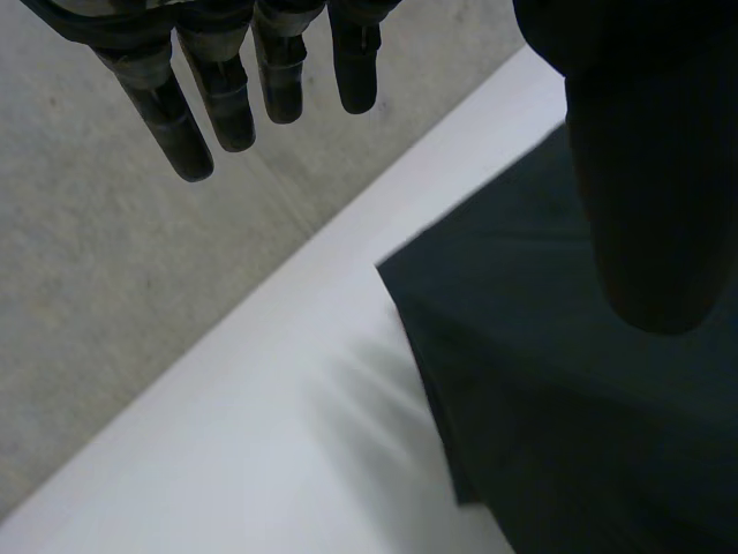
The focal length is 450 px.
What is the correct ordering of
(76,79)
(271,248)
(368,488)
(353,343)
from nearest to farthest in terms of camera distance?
1. (368,488)
2. (353,343)
3. (76,79)
4. (271,248)

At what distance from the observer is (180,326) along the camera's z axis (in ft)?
1.956

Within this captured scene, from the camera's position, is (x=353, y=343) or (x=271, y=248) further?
(x=271, y=248)

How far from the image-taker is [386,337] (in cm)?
33.8

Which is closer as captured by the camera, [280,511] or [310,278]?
[280,511]

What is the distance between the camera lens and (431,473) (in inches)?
8.72

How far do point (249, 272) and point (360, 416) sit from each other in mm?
388

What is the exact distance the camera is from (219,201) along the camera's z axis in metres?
0.595

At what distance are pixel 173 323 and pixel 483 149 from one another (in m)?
0.445

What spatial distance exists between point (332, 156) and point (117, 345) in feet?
1.256

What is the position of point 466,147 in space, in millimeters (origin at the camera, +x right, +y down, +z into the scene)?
(119, -165, 558)

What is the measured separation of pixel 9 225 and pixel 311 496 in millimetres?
475

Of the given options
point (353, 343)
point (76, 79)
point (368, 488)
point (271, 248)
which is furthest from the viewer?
point (271, 248)

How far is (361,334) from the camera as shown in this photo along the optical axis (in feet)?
1.197

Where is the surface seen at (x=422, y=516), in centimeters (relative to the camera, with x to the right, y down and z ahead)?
(2.4, 10.8, 20.7)

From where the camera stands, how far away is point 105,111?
1.714ft

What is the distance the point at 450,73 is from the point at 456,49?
0.039 m

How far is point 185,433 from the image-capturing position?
16.58 inches

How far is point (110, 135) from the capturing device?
529 mm

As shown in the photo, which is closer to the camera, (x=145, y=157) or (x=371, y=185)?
(x=145, y=157)

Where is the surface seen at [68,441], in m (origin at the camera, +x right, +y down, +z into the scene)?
(-0.374, 0.200, 0.557)

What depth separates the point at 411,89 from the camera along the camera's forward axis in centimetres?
69.6

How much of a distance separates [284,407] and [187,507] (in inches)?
3.83
